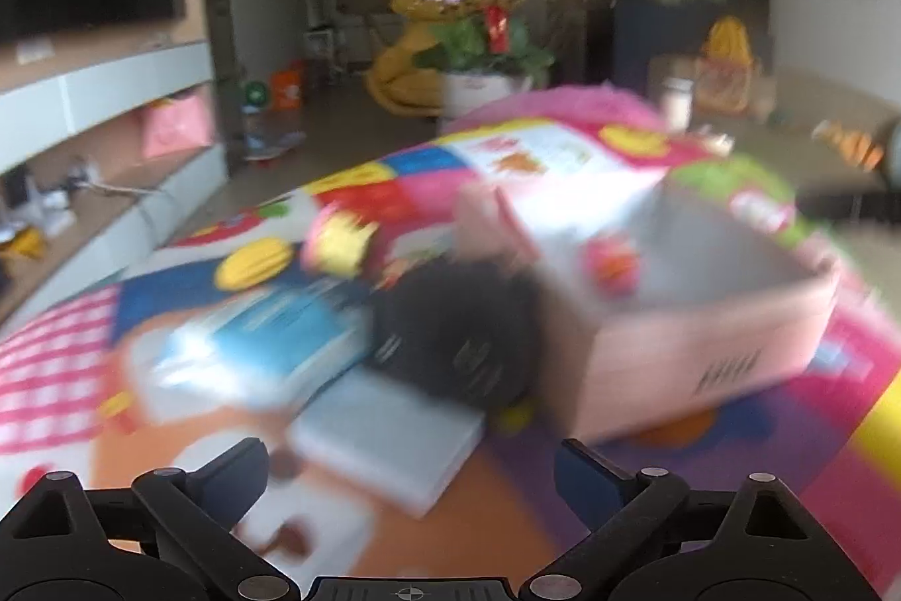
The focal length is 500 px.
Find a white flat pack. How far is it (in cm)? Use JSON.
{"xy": [388, 440], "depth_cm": 21.6}
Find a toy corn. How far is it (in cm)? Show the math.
Position in the image: (255, 265)
Edges: (214, 281), (293, 245)
Size in pixels = sqrt((293 - 214)^2 + (281 - 245)^2) = 87 px
Actual size: about 6.8 cm
Distance = focal length * actual size / size in pixels = 500 * 6.8 / 87 = 39.1 cm
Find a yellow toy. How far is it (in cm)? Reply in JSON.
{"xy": [341, 238], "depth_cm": 35.6}
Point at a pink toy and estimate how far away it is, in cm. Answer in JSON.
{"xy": [613, 265], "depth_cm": 32.4}
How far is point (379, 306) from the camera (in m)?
0.253
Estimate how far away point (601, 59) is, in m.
2.106
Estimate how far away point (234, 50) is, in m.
2.308
